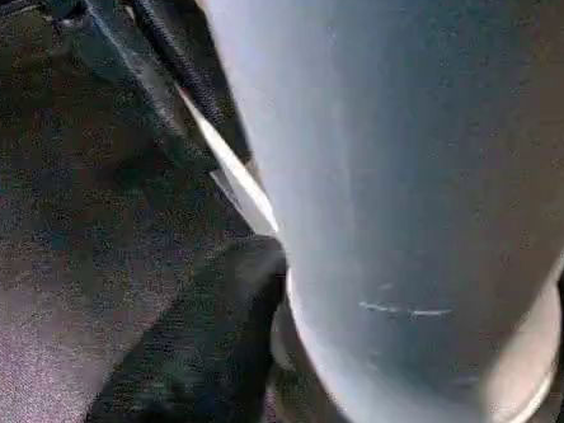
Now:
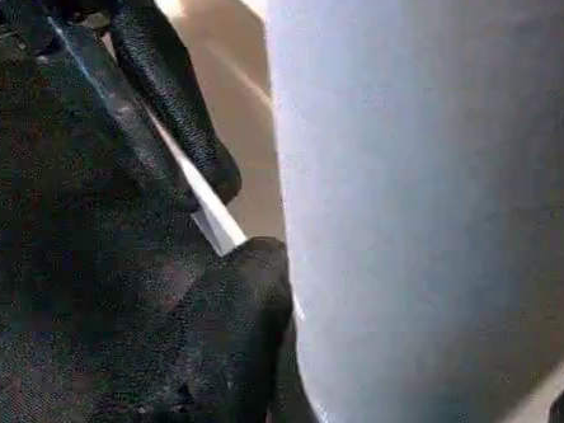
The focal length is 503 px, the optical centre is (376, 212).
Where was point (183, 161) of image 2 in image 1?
[202, 122]
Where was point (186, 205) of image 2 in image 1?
[205, 163]
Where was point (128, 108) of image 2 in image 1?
[149, 68]
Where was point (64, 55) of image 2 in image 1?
[86, 18]
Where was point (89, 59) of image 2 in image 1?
[110, 21]
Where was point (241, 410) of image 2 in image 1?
on the gripper
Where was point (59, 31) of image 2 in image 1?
out of view
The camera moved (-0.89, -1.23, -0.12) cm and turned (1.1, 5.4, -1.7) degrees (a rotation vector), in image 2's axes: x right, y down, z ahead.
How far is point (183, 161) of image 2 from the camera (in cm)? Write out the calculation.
Same point in image 1: (202, 122)
Lens distortion: small
Without the rotation = (202, 122) rotated by (-1.1, -5.4, 1.7) degrees = (150, 123)
Disparity in y = 123 - 161 = -38 px
Pixels from centre = 123 - 212 = -89 px
Depth = (focal length * move down - pixels from centre * move ahead) / disparity = (503 * (-1.23) - (-89) * (-0.12)) / (-38) = (-618.69 - 10.68) / (-38) = -629.37 / (-38) = 16.6 cm
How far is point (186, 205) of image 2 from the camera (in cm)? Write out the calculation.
Same point in image 1: (205, 163)
Lens distortion: small
Without the rotation = (205, 163) rotated by (-1.1, -5.4, 1.7) degrees = (152, 165)
Disparity in y = 165 - 205 = -40 px
Pixels from centre = 165 - 212 = -47 px
Depth = (focal length * move down - pixels from centre * move ahead) / disparity = (503 * (-1.23) - (-47) * (-0.12)) / (-40) = (-618.69 - 5.64) / (-40) = -624.33 / (-40) = 15.6 cm
